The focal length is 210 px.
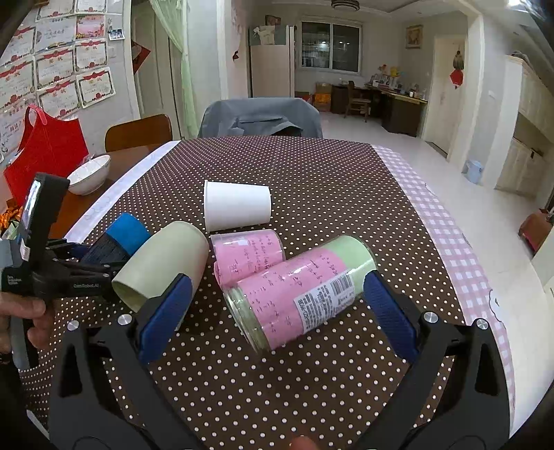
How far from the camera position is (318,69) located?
389.8 centimetres

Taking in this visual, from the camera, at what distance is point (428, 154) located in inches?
98.94

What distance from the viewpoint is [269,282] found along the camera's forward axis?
0.160 meters

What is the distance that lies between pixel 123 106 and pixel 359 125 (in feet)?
11.594

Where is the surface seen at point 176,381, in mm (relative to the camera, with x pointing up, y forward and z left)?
(-155, 136, 94)

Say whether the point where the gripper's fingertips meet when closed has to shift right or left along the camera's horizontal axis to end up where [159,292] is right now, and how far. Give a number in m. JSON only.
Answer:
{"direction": "left", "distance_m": 0.100}

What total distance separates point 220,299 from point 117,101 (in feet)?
4.764

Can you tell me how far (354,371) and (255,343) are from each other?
0.327ft

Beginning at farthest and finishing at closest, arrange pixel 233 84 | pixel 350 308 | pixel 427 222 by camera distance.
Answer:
pixel 233 84 > pixel 427 222 > pixel 350 308

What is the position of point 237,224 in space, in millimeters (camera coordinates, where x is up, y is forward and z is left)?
(-12, 268, 51)

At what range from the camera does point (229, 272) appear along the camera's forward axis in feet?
0.600

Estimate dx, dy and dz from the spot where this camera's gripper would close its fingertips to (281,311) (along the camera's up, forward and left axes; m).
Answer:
(-0.034, 0.016, -0.001)

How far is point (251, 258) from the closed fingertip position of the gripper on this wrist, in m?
0.071

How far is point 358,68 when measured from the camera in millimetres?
3737

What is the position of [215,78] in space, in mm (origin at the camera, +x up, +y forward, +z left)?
(1404, 1825, 647)

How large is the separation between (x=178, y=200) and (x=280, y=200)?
185mm

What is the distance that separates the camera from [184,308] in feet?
0.318

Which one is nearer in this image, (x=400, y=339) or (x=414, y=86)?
(x=400, y=339)

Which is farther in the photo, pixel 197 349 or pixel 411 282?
pixel 411 282

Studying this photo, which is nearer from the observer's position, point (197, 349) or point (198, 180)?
point (197, 349)

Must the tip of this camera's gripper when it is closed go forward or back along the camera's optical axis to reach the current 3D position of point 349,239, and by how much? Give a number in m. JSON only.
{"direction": "forward", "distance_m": 0.065}

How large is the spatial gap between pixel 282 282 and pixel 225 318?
87mm

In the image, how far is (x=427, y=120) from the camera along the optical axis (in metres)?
2.837

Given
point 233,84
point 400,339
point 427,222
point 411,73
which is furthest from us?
point 411,73

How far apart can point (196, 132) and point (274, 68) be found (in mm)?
1979

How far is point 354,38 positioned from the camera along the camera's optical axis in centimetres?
328.6

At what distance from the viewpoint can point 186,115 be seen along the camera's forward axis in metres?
1.974
